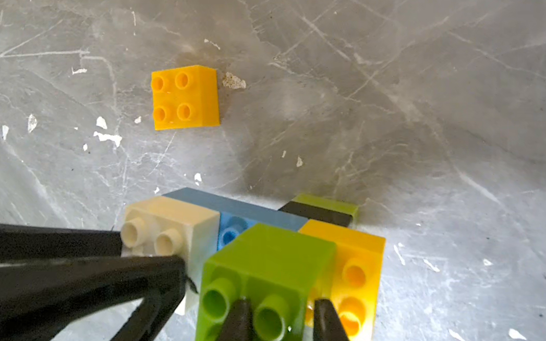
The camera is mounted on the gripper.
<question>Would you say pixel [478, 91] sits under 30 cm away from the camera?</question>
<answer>Yes.</answer>
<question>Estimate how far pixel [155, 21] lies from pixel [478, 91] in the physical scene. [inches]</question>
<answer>Roughly 6.8 in.</answer>
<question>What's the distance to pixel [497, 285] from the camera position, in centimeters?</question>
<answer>Roughly 15.9 cm.</answer>
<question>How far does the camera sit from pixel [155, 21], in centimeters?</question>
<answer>Roughly 19.5 cm.</answer>
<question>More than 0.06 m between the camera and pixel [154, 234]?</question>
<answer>Yes.</answer>
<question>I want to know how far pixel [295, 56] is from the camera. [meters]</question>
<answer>Roughly 0.172 m.</answer>
